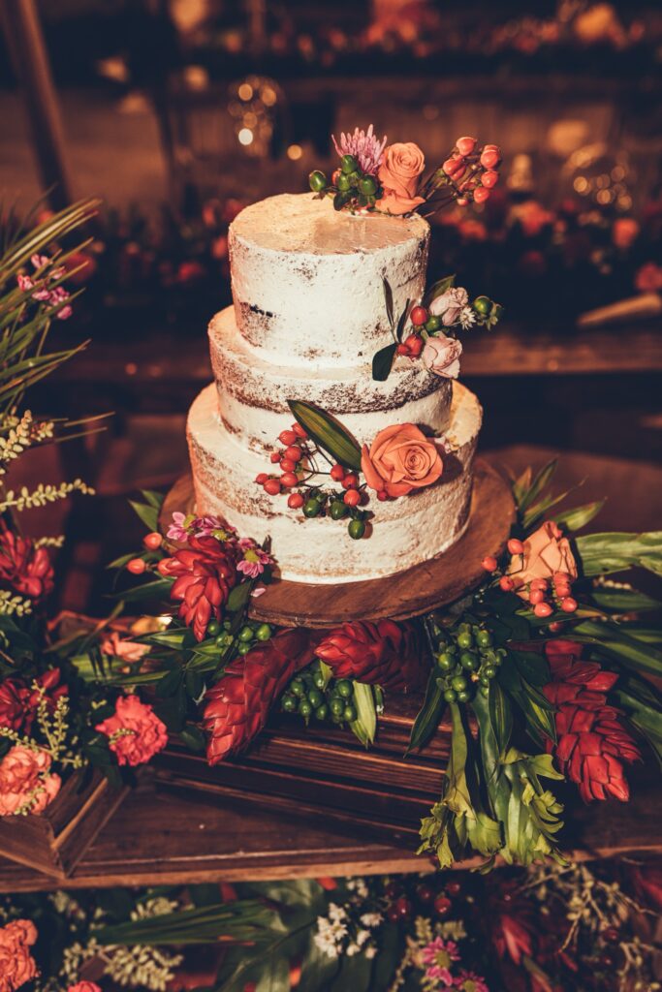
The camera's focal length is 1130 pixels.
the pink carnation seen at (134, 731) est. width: 2.5 inches
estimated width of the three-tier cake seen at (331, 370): 9.0 inches
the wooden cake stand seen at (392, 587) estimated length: 11.7 inches
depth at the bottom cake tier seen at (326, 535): 38.5 inches
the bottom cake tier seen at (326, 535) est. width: 9.5 inches
